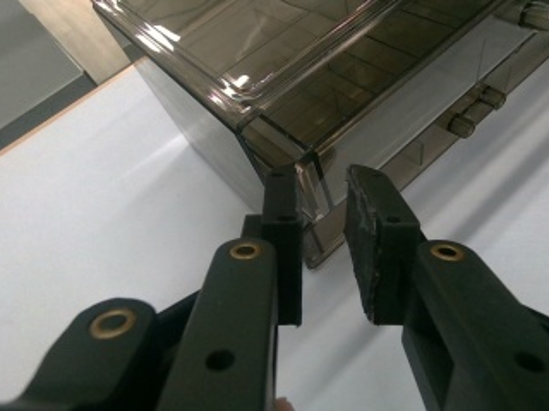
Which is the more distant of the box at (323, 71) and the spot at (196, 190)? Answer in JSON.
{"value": "spot at (196, 190)"}

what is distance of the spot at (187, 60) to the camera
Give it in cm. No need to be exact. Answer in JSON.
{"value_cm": 13}

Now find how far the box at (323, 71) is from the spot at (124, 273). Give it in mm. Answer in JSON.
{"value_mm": 167}

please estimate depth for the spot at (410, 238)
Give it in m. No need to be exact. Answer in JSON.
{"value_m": 0.08}

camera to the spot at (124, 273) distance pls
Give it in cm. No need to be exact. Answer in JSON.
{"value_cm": 22}

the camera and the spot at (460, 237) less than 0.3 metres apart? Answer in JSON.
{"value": true}

